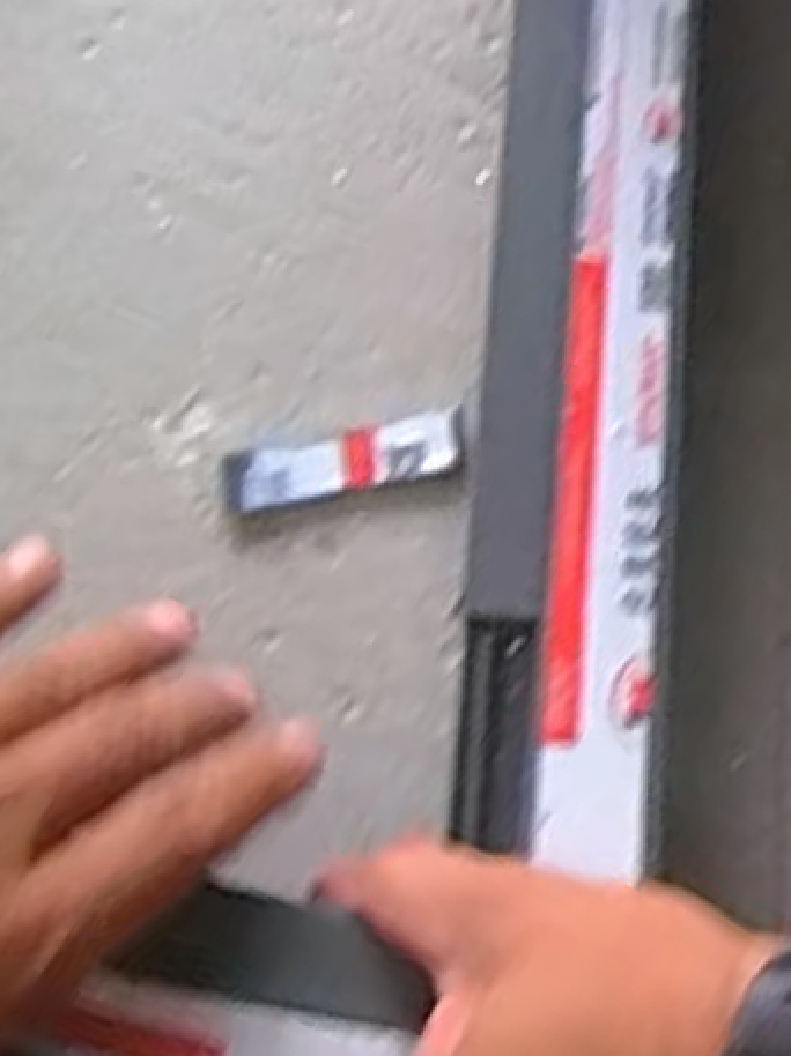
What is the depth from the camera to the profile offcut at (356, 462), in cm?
45.4
